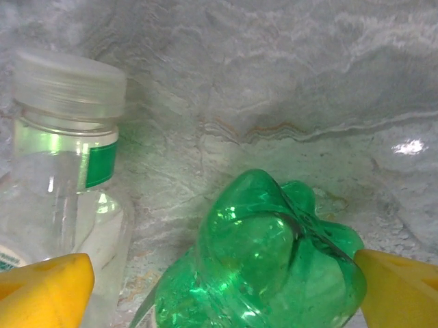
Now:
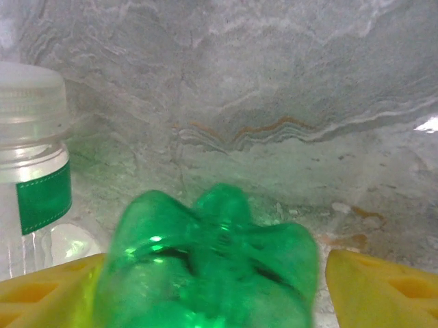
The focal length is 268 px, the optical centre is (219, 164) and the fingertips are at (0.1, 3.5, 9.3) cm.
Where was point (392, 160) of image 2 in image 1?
[356, 160]
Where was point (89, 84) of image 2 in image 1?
[138, 80]
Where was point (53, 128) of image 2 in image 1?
[115, 111]
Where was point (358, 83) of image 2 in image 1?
[338, 104]
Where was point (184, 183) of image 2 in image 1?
[202, 164]
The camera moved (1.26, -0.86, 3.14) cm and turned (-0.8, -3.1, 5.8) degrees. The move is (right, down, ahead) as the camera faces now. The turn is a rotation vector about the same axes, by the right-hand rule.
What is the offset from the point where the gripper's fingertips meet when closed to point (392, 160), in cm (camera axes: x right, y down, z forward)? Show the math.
In image 1: (356, 160)
Lens distortion: small
Corrected for the turn = (356, 160) rotated by (0.8, 3.1, -5.8) degrees = (374, 141)
Shift in y = 141 − 160 = -19 px
Pixels from centre = 141 − 164 = -23 px
Depth = (focal length × move down − pixels from centre × move ahead) / shift = (268 × (-0.86) − (-23) × 3.14) / (-19) = (-230.48 − (-72.22)) / (-19) = -158.26 / (-19) = 8.3 cm
Right of the camera = (x − centre x) × depth / focal length = (392 − 219) × 8.3 / 268 = 5.4 cm
Down from the camera = (y − centre y) × depth / focal length = (160 − 164) × 8.3 / 268 = -0.1 cm
From the fingertips = (right, down, depth) − fingertips = (5.4, -0.1, 8.3) − (0.1, 3.5, 9.3) = (5.3, -3.6, -1.0) cm
Between the fingers? no
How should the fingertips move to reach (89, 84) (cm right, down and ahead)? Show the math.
In image 1: (138, 80)
Lens distortion: small
Corrected for the turn = (138, 80) rotated by (0.8, 3.1, -5.8) degrees = (145, 85)
Shift in x = 145 − 89 = 56 px
Pixels from centre = 145 − 219 = -74 px
Depth = (focal length × move right − pixels from centre × move ahead) / shift = (268 × 1.26 − (-74) × 3.14) / 56 = (337.68 − (-232.36)) / 56 = 570.04 / 56 = 10.2 cm
Right of the camera = (x − centre x) × depth / focal length = (89 − 219) × 10.2 / 268 = -4.9 cm
Down from the camera = (y − centre y) × depth / focal length = (84 − 164) × 10.2 / 268 = -3.0 cm
From the fingertips = (right, down, depth) − fingertips = (-4.9, -3.0, 10.2) − (0.1, 3.5, 9.3) = (-5.0, -6.5, 0.9) cm
Between the fingers? no
